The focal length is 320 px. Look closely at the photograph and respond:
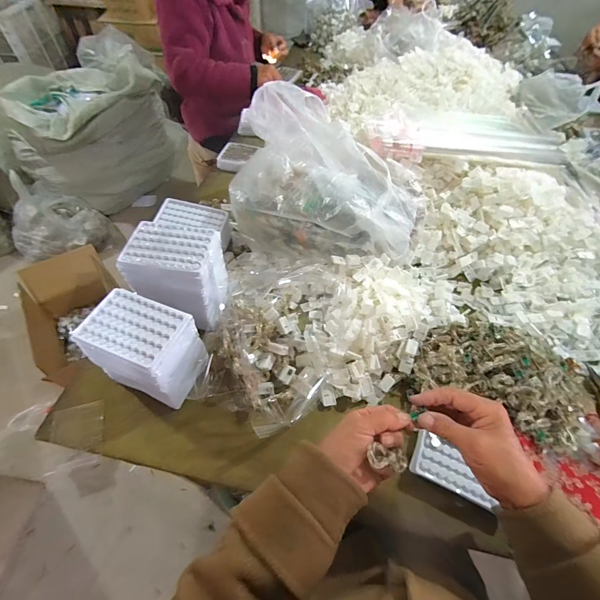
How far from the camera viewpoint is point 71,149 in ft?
4.938

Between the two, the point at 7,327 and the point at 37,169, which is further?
the point at 37,169

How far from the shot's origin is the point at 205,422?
47.8 centimetres

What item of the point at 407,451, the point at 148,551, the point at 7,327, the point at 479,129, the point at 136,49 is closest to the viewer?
the point at 407,451

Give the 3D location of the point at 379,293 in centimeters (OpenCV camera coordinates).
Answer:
(13.3, -1.0, 54.0)

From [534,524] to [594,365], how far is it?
0.407 m

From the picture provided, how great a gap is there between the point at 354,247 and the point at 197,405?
0.376 meters

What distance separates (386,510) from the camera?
1.411 feet

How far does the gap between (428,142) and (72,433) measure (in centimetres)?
97.5

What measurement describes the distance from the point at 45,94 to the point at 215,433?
191.4cm

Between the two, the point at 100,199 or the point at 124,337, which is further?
the point at 100,199

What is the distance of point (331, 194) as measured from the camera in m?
0.529

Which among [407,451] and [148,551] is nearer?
[407,451]

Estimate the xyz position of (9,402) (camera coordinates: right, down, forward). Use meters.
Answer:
(-1.078, 0.379, 1.193)

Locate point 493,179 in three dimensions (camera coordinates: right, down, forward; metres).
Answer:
(0.395, -0.246, 0.655)

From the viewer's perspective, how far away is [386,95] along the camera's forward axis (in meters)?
0.914

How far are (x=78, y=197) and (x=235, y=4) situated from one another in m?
1.161

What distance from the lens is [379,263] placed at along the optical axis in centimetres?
56.4

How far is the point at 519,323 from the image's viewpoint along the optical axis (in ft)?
1.922

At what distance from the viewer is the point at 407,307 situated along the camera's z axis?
1.734 ft

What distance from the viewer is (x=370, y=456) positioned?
1.045ft

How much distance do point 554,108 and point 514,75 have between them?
0.851 ft

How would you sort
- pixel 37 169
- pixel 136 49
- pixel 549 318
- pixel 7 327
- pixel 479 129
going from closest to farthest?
pixel 549 318, pixel 479 129, pixel 7 327, pixel 37 169, pixel 136 49
